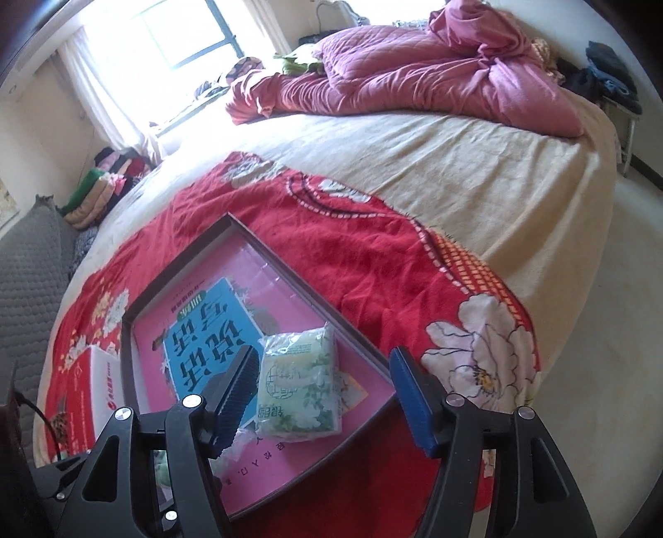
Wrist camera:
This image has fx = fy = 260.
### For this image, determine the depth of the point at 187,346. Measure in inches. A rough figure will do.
9

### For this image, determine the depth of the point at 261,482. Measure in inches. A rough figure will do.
5

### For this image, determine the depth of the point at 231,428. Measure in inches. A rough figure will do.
3

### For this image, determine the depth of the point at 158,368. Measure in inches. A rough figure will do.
9

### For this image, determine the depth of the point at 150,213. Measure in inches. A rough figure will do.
26

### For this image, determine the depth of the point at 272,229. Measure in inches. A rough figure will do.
12

